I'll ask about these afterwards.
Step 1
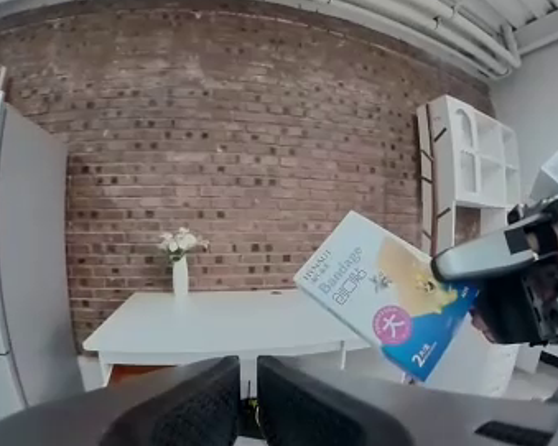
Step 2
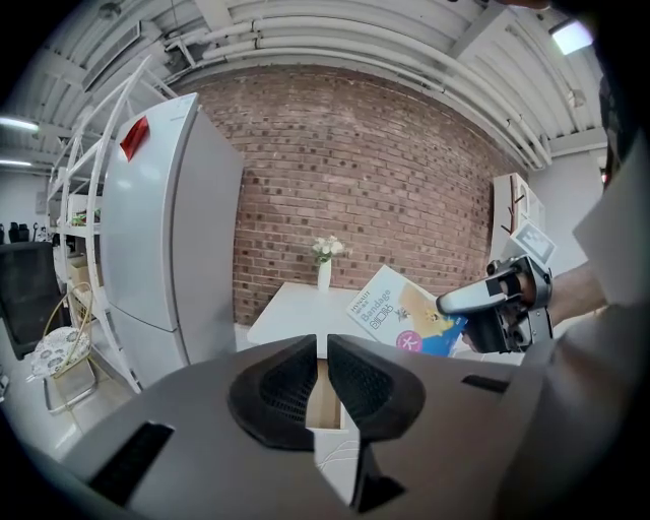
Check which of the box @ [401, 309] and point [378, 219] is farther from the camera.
Point [378, 219].

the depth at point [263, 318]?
Approximately 50.9 cm.

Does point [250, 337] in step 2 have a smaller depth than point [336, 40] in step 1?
Yes.

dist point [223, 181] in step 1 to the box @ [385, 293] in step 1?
Approximately 111.8 cm.

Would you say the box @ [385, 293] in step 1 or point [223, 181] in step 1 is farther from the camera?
Point [223, 181] in step 1.

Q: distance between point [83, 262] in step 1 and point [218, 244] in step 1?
Approximately 69.3 cm.

